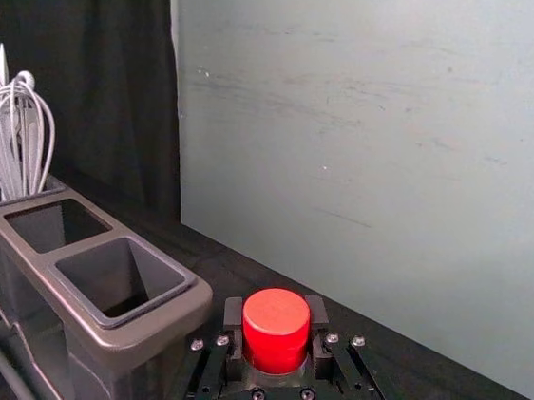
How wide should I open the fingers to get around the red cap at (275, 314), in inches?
I'd estimate 0.9 inches.
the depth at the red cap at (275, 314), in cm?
13.4 centimeters, roughly.
